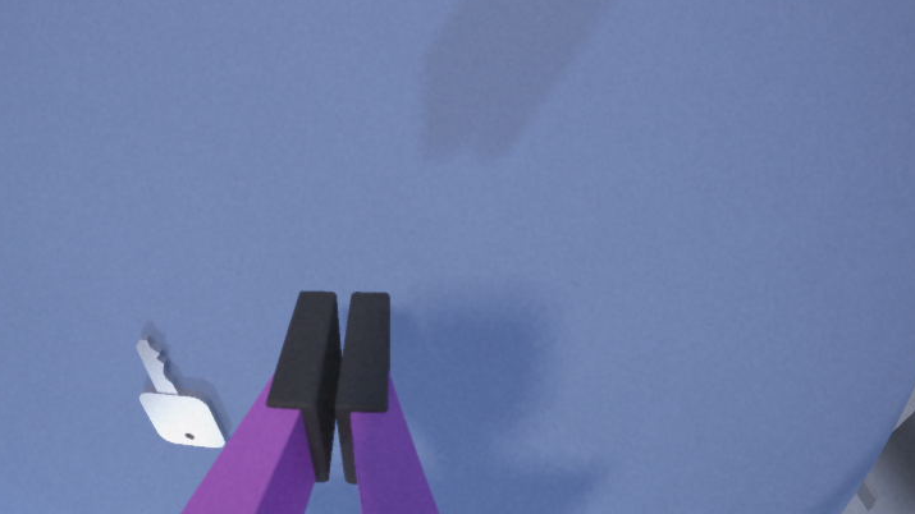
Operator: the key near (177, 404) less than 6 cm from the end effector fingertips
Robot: no
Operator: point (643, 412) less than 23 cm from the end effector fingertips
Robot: yes
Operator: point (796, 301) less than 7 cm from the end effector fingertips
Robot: no
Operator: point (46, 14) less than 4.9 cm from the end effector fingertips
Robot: no
